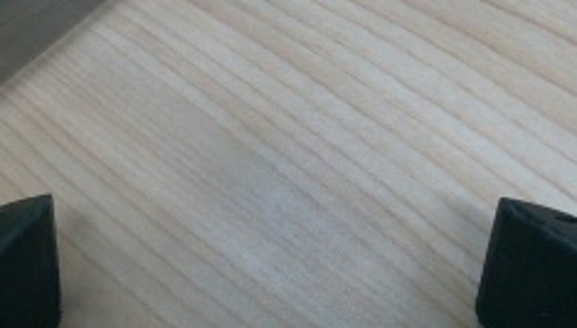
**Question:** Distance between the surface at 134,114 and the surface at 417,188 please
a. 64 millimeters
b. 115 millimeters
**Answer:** a.

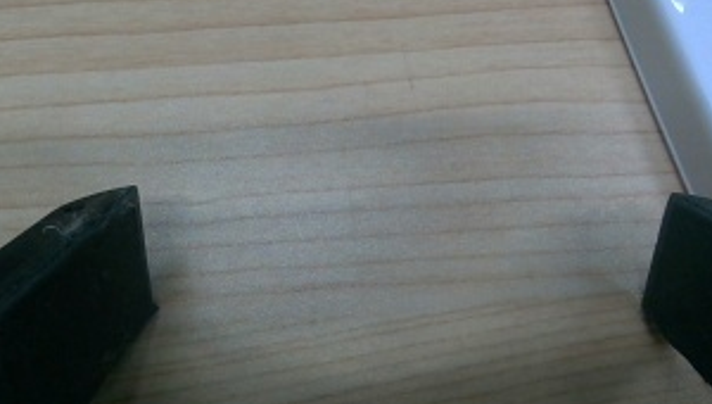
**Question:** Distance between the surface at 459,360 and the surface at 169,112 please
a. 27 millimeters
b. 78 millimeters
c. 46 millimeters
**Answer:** b.

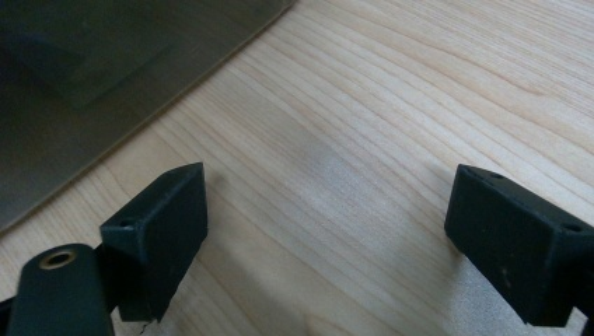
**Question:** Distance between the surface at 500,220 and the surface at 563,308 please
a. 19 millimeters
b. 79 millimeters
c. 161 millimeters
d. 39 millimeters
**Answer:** a.

